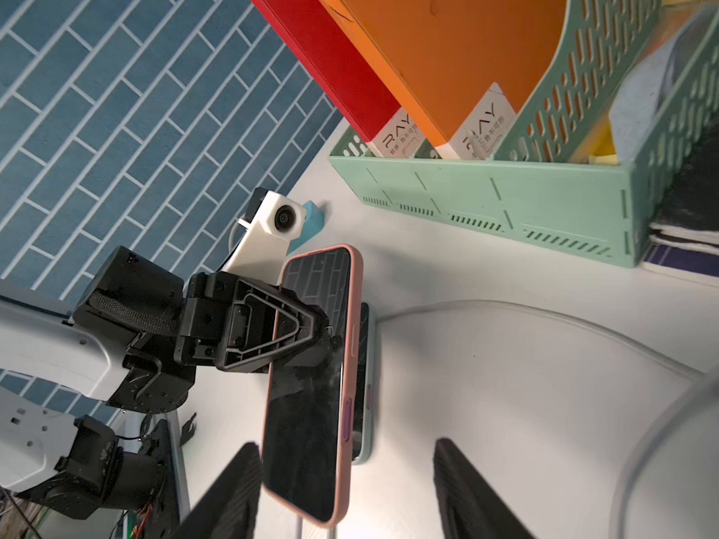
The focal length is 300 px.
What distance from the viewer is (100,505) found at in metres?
0.347

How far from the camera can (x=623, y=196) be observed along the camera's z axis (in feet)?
0.599

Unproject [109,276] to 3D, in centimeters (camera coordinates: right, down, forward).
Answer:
(-19.1, 0.5, 21.6)

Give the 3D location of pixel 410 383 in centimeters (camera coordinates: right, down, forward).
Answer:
(4.4, 9.6, 27.4)

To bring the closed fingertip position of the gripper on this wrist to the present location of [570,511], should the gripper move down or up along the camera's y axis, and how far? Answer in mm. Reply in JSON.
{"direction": "down", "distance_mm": 75}

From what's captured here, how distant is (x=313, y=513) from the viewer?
15.2cm

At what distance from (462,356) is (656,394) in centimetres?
11.3

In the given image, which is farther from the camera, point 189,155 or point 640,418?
point 189,155

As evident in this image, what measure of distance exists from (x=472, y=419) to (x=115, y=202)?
25.93 inches

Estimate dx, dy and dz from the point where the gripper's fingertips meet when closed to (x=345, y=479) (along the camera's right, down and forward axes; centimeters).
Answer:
(-0.1, 4.6, 5.6)

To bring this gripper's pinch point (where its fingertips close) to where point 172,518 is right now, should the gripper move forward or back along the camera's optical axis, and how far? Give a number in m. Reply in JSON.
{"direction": "back", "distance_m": 0.036}

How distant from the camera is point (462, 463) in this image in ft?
0.265

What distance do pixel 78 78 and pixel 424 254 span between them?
60.6cm

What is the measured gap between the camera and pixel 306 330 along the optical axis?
0.181m

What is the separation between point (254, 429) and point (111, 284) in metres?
0.229

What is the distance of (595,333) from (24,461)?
1.730 feet

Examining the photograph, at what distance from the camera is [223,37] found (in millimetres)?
557

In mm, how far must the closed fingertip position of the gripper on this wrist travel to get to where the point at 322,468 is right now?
77

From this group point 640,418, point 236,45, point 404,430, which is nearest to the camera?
point 640,418

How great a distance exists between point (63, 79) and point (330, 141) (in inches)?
18.35

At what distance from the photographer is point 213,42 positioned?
0.551 m

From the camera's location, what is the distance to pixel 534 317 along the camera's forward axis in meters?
0.246

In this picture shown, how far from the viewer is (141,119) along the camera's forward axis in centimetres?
52.2

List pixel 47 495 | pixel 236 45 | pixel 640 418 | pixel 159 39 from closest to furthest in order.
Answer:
pixel 640 418, pixel 47 495, pixel 159 39, pixel 236 45

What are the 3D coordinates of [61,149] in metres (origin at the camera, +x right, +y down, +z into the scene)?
(-0.501, -0.188, 0.474)

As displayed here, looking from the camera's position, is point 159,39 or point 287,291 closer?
point 287,291

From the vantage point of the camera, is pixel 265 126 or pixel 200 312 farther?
pixel 265 126
